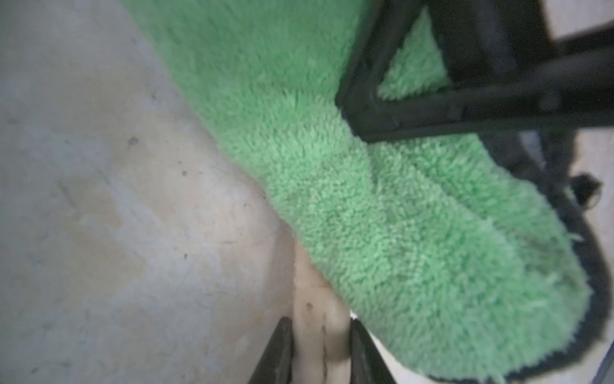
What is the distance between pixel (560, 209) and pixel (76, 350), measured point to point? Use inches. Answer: Looks like 6 inches.
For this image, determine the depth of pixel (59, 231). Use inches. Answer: Roughly 3 inches from the viewpoint.
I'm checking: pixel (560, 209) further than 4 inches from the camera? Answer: no
